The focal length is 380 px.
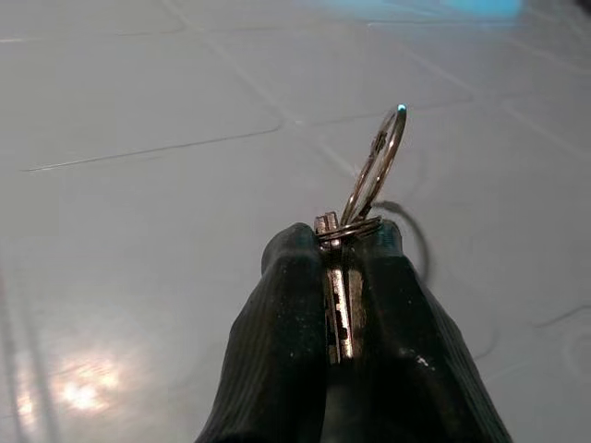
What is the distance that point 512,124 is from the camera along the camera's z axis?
17.5 cm

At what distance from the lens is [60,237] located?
10.8 cm

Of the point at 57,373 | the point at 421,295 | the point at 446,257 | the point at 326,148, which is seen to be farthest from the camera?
the point at 326,148

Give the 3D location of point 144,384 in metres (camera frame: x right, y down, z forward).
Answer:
(-0.034, 0.038, 0.085)

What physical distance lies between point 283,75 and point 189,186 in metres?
0.086

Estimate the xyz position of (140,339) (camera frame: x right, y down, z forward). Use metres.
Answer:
(-0.038, 0.030, 0.092)

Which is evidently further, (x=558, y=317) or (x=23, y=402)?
(x=558, y=317)

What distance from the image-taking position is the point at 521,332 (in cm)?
9.9

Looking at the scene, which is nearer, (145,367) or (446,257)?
(145,367)

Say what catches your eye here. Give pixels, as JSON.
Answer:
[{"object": "metal key ring", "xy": [377, 168]}]

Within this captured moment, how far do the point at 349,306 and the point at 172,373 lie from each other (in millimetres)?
45

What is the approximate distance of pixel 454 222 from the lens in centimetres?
12.3

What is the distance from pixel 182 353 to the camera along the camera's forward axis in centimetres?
8.9

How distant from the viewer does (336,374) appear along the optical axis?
0.070 m

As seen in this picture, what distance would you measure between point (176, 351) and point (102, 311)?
23mm

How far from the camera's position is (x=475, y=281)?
10.8 cm

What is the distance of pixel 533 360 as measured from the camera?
0.311 ft
